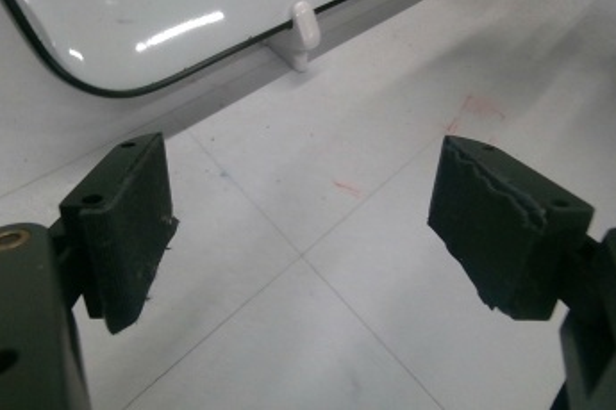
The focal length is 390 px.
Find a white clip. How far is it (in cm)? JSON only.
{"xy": [293, 41], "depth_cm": 20.1}
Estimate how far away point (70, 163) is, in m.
0.164
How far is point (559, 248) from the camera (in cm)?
6.3
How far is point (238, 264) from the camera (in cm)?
15.6
